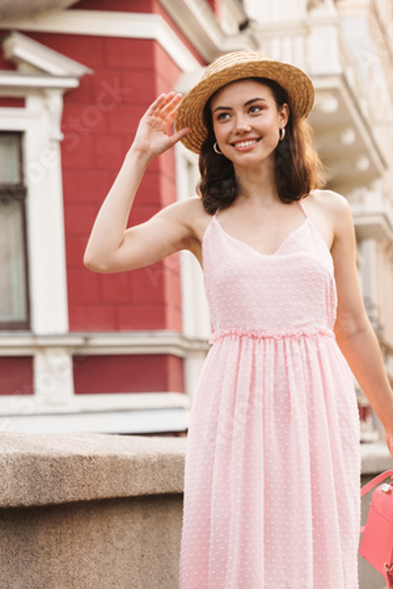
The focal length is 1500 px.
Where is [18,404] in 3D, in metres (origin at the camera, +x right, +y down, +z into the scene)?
(-1.69, 1.04, 14.14)

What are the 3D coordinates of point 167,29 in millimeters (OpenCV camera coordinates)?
(-306, -2679, 15506)

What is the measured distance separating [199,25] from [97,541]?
12.9 metres

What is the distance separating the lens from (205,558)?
3.68 m

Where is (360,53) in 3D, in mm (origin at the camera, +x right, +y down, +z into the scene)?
(3660, -5360, 34286)

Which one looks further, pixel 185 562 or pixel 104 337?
pixel 104 337

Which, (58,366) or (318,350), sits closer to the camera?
(318,350)

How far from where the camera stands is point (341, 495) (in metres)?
3.72

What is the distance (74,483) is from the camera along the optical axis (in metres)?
3.89

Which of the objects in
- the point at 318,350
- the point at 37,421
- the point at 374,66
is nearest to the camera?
the point at 318,350

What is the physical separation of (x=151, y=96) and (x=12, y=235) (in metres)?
1.96

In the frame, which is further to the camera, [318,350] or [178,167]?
[178,167]

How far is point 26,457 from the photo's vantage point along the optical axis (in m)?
3.50

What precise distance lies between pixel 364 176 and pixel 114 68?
10.1 m

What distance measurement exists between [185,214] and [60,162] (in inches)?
432

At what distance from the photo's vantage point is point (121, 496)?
441cm

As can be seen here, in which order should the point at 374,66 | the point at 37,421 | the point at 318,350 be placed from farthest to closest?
1. the point at 374,66
2. the point at 37,421
3. the point at 318,350

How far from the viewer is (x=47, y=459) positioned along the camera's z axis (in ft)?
12.0

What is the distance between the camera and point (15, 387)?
14.2 meters

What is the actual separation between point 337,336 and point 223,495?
27.0 inches

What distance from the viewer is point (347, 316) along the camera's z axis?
13.3ft

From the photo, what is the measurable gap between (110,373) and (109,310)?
61 centimetres

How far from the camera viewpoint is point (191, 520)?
145 inches
